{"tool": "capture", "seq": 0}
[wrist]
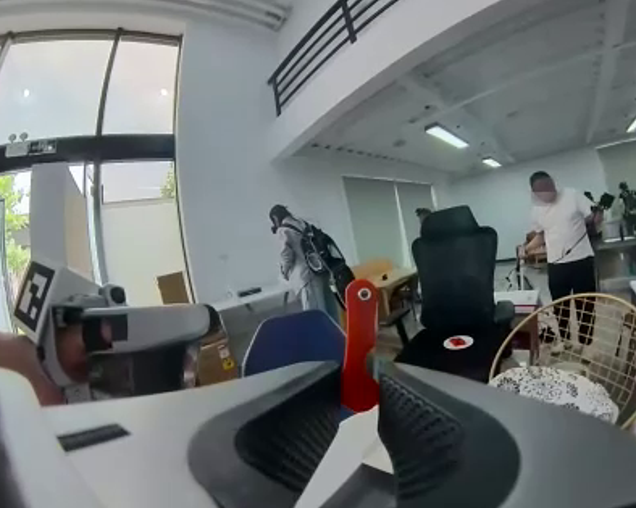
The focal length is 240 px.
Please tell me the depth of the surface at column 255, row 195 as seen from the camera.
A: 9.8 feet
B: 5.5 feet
A
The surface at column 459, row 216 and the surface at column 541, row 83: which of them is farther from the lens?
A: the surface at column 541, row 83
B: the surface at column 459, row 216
A
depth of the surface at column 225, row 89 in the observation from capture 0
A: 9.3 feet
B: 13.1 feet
A
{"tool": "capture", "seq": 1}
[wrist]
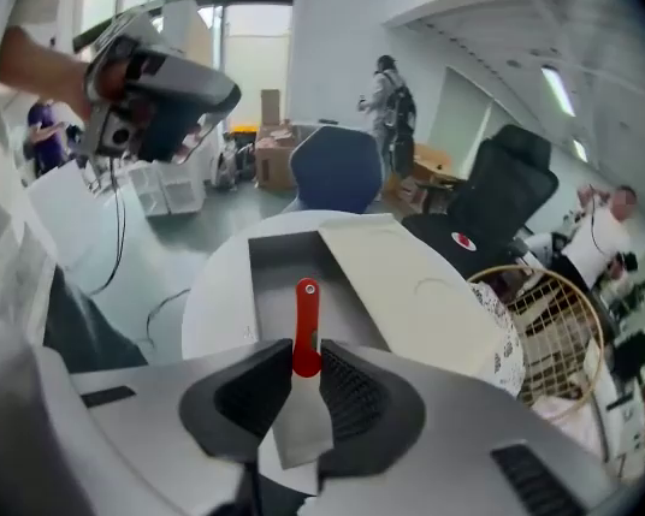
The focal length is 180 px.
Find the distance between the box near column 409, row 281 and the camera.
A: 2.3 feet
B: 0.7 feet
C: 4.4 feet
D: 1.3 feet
B
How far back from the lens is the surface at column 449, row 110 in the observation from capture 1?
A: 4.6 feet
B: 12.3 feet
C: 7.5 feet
C
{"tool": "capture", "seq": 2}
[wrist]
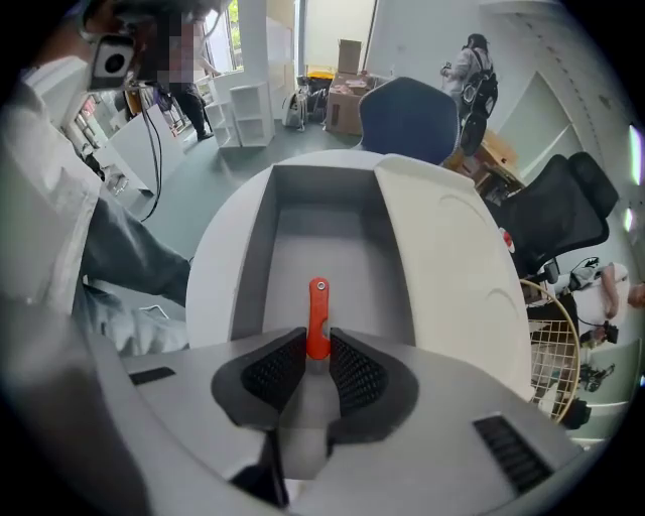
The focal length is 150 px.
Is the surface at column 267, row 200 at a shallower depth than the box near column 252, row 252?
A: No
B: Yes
A
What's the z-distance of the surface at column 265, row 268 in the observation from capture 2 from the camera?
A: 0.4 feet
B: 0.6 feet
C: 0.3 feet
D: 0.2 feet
A
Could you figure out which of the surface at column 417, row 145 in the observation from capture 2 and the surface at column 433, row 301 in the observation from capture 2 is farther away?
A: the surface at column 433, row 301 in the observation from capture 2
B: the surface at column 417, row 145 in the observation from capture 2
B
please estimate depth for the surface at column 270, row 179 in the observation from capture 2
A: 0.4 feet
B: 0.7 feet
A
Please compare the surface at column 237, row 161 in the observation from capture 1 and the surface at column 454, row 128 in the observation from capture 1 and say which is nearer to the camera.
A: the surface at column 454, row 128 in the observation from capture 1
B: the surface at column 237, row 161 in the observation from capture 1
B
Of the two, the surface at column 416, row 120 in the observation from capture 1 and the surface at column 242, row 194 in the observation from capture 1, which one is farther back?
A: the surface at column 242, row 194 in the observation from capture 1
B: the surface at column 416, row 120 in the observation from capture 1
B
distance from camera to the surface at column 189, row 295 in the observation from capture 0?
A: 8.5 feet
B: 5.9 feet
A
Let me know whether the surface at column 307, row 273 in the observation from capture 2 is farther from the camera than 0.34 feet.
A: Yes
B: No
A
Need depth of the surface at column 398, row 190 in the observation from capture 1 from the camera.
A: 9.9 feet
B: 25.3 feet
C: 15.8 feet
A
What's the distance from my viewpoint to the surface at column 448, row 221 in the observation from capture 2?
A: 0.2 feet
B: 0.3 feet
B
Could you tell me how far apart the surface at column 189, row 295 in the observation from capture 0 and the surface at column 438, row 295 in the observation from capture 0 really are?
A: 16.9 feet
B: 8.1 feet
B
